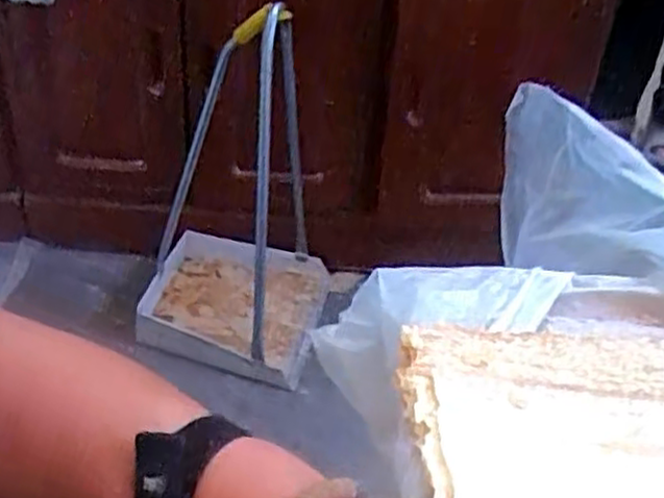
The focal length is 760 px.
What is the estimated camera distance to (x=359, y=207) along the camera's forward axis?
4.394 feet

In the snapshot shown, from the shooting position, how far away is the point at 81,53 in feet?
4.017

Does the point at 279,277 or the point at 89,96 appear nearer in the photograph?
the point at 89,96

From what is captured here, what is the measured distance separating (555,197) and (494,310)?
255mm

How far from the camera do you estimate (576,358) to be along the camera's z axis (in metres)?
0.516

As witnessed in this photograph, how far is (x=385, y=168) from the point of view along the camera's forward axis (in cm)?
123.3

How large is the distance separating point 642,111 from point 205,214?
1.007 meters

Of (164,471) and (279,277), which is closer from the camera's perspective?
(164,471)

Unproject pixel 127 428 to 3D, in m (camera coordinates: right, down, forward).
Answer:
(-0.091, 0.080, 0.326)

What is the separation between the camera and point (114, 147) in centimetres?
131.1

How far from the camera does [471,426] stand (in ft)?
1.473

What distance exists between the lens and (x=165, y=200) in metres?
1.325

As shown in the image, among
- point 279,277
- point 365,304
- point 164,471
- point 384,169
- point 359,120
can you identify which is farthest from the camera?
point 279,277

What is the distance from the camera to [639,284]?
60.7 centimetres

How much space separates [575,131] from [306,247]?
0.759 meters

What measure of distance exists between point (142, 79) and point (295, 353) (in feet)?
1.654

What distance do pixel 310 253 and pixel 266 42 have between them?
21.93 inches

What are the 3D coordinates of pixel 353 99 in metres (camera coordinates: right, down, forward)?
(0.027, -0.204, 1.082)

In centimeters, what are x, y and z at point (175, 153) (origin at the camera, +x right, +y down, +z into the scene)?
(-26.3, -15.9, 127.3)

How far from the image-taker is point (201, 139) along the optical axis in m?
1.236

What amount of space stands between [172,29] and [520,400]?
34.12 inches

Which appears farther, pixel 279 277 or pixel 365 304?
pixel 279 277

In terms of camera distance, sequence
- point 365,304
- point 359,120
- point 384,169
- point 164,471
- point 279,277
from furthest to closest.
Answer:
point 279,277, point 384,169, point 359,120, point 365,304, point 164,471
